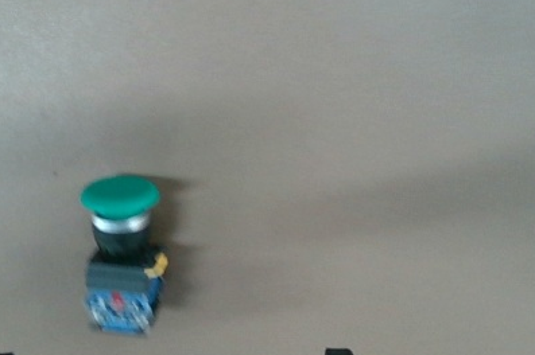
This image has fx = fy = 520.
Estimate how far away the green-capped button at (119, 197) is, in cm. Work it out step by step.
True span: about 3.7 cm
Edges: (84, 204), (158, 190)
Span in the image = sqrt((158 - 84)^2 + (204 - 190)^2) = 75 px
Depth = focal length * true span / span in the image = 520 * 3.7 / 75 = 25.7 cm
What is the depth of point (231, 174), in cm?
26.8
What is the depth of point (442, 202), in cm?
25.2
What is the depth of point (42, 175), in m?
0.287
